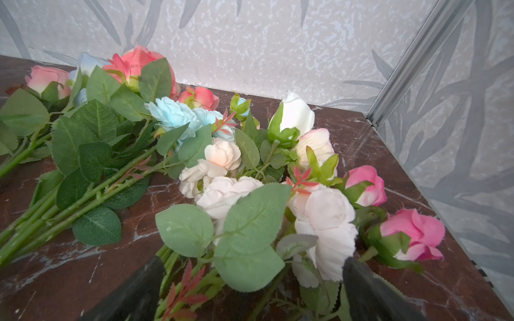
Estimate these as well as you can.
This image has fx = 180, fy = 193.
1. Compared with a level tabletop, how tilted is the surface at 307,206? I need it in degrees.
37°
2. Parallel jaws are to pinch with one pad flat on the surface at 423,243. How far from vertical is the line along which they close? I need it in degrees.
42°
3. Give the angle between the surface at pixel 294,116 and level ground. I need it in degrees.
39°
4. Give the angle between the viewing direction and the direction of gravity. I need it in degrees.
46°
